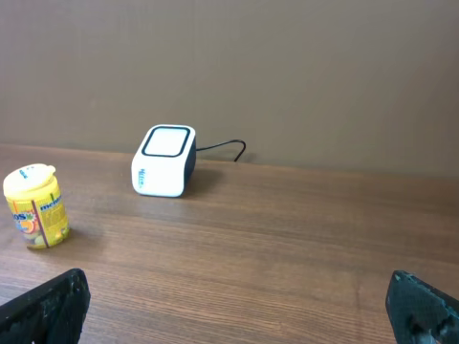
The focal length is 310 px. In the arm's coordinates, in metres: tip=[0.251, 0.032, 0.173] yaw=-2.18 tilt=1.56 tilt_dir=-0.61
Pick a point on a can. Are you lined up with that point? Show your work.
Can: pixel (32, 189)
Where the gripper would land if lowered vertically: below the image
Error right in the image ≈ -0.244 m
Error up in the image ≈ 0.246 m
Image right, in the arm's axes = (cos(yaw), sin(yaw)) = (cos(-2.18), sin(-2.18)) = (-0.572, -0.820)
Image up, in the arm's axes = (-sin(yaw), cos(yaw)) = (0.820, -0.572)
Move = error right * image right + error up * image up = -0.244 * (-0.572, -0.820) + 0.246 * (0.820, -0.572) = (0.341, 0.059) m
Goal = tip + move = (0.251, 0.032) + (0.341, 0.059) = (0.592, 0.091) m
Length of the move = sqrt(0.341^2 + 0.059^2) = 0.346 m
Lined up (within 0.02 m)? 0.346 >= 0.02, so no
